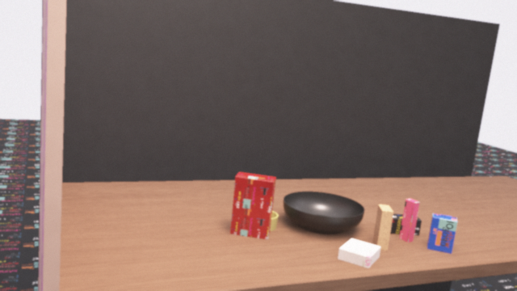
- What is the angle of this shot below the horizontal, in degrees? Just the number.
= 12
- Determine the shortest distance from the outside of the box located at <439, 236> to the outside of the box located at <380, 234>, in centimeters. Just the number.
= 9
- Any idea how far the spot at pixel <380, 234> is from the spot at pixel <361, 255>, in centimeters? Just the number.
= 10
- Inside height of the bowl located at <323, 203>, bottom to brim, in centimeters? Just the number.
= 4
